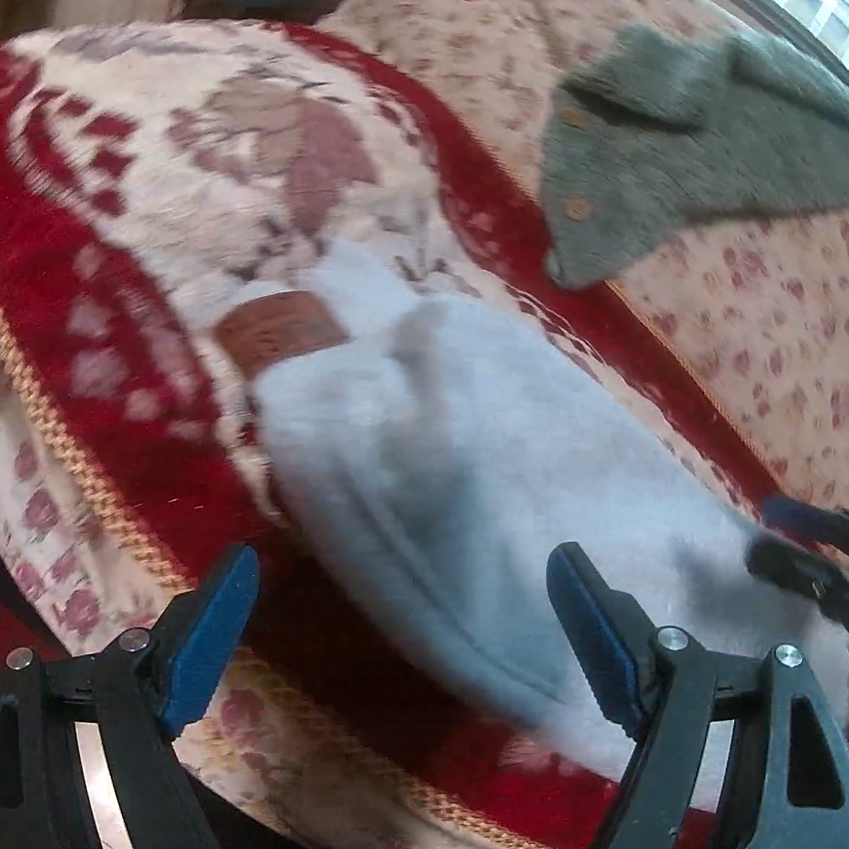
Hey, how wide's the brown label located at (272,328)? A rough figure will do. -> 4 centimeters
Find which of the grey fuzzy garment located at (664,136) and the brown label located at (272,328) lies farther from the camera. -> the grey fuzzy garment
